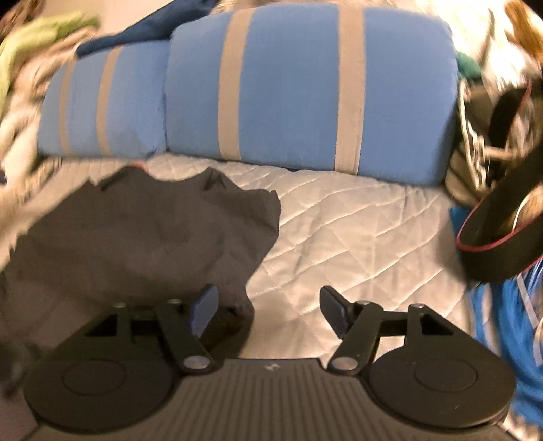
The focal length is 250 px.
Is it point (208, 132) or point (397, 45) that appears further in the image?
point (208, 132)

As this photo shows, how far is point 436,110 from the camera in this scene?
1.010 feet

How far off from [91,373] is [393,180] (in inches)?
17.76

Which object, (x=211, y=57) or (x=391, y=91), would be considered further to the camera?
(x=211, y=57)

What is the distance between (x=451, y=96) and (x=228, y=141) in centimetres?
41.5

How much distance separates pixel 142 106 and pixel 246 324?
54.0cm

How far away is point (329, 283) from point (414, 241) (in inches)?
5.42

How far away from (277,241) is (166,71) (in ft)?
1.514

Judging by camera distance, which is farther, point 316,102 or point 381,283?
point 316,102

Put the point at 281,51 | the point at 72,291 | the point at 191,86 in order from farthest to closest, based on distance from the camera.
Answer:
the point at 191,86
the point at 281,51
the point at 72,291

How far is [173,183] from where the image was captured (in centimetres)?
38.7

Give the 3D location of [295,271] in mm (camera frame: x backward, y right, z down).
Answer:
(-271, 27, 44)

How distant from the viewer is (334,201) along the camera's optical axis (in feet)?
1.101

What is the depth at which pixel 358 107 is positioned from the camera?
1.149 ft

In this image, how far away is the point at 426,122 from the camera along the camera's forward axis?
323 mm

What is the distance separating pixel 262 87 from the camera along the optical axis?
389 mm

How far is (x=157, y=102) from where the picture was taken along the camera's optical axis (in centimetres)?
48.6

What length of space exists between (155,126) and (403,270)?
568 millimetres

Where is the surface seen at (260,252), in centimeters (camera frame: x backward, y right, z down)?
(-29.1, -1.1, 2.6)

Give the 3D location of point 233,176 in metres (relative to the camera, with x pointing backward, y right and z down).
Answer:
(-0.453, -0.066, -0.098)

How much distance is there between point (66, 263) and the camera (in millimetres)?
257

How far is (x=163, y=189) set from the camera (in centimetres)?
37.7

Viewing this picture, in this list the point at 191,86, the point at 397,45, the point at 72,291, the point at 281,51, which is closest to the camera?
the point at 72,291
